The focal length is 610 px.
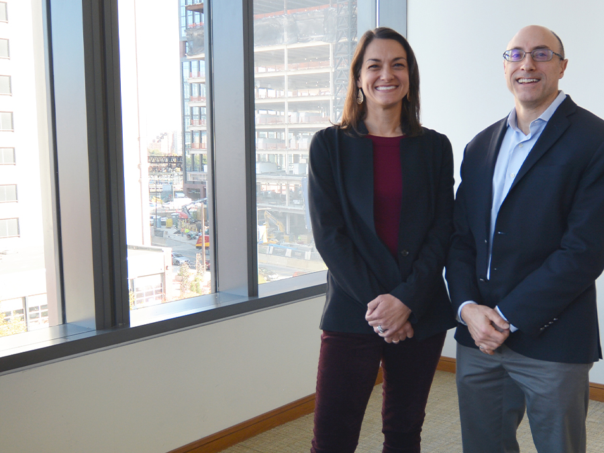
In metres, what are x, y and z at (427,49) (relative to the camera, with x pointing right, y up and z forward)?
(0.82, 1.15, 3.92)

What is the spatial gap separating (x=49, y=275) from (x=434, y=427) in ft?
6.47

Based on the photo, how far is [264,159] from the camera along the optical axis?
3292mm

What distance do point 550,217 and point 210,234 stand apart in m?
1.89

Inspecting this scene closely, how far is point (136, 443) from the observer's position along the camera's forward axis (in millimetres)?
2492

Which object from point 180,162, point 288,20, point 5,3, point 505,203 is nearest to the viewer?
point 505,203

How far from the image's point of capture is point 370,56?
1842mm

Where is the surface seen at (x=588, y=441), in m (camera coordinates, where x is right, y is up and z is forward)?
(1.39, -1.04, 2.89)

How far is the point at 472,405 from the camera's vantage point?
1782 millimetres

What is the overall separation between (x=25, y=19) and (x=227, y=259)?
1.39m

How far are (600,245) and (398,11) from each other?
2.84 metres

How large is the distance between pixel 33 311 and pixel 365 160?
4.81ft

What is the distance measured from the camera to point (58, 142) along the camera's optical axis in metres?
2.42

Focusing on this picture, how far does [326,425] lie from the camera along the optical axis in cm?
183

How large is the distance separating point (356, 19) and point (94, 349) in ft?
8.86

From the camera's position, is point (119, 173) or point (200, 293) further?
point (200, 293)

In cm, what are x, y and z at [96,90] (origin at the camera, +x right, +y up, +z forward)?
(-78, 52, 232)

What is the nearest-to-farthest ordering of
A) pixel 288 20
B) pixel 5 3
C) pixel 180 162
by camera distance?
1. pixel 5 3
2. pixel 180 162
3. pixel 288 20

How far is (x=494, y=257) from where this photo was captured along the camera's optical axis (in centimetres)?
171

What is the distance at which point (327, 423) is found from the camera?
1832 mm

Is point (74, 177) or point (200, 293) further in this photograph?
point (200, 293)

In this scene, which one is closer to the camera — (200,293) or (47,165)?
(47,165)

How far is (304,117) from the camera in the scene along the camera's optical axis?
3581mm
